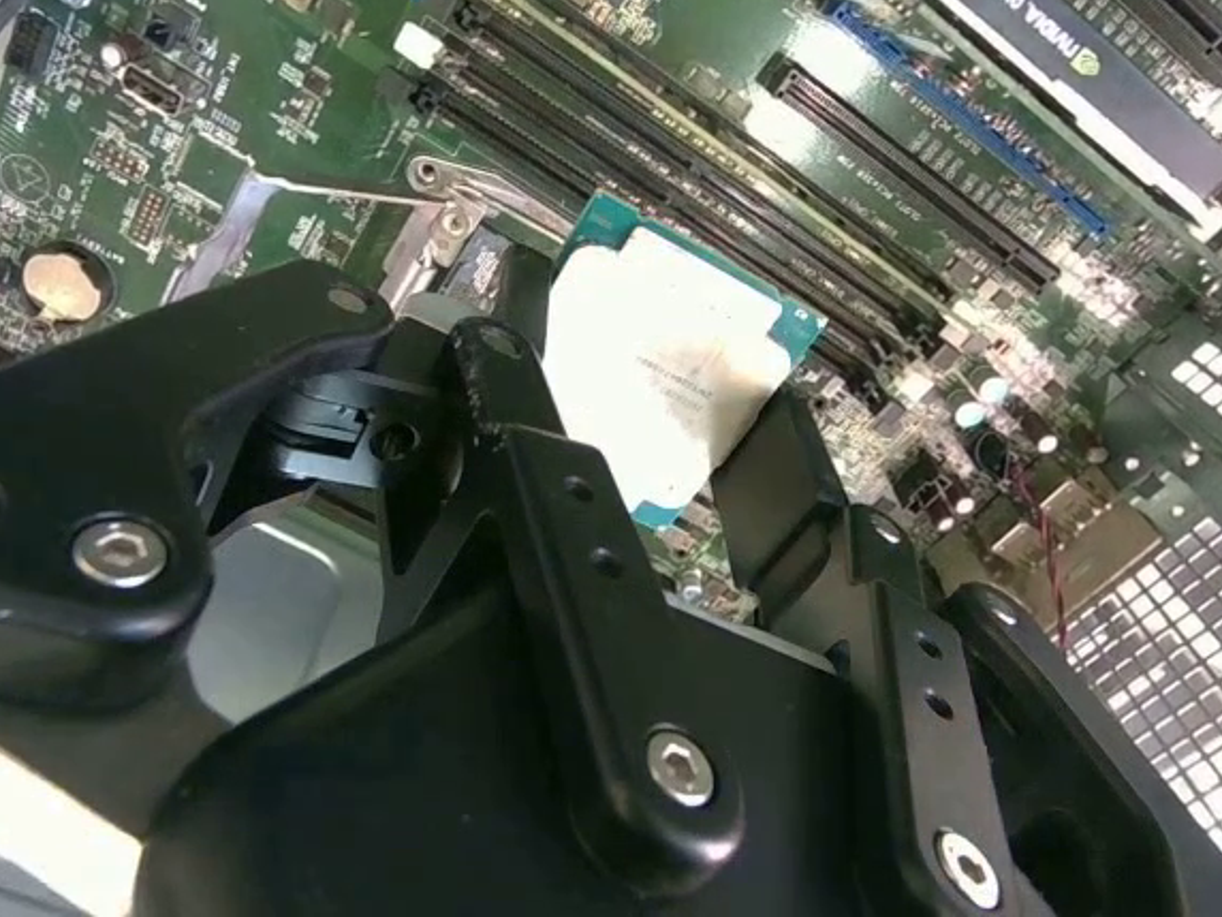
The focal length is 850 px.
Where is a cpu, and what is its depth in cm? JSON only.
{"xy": [659, 372], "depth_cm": 14.4}
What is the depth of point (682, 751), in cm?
6.4
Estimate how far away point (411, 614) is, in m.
0.095
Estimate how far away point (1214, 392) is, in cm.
21.1
